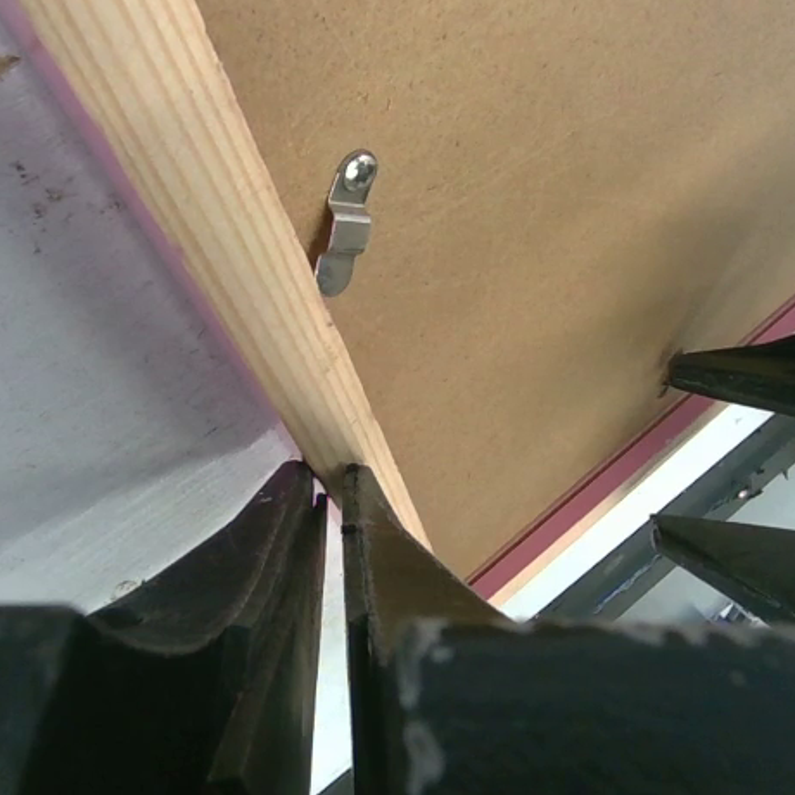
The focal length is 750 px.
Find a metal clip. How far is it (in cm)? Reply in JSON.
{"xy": [355, 177], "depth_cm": 11.6}
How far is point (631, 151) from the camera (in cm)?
15.9
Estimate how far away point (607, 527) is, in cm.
35.8
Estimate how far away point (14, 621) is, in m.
0.034
